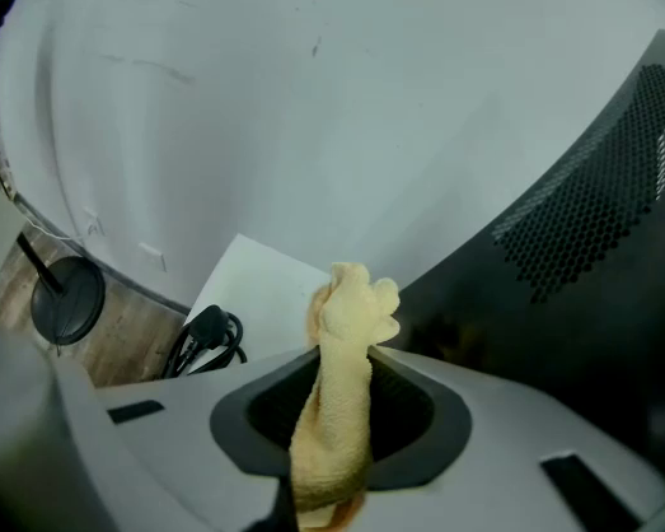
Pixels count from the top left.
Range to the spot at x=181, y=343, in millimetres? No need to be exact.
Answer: 145
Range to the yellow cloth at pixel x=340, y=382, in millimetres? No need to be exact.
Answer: 91
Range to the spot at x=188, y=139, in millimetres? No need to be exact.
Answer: 249
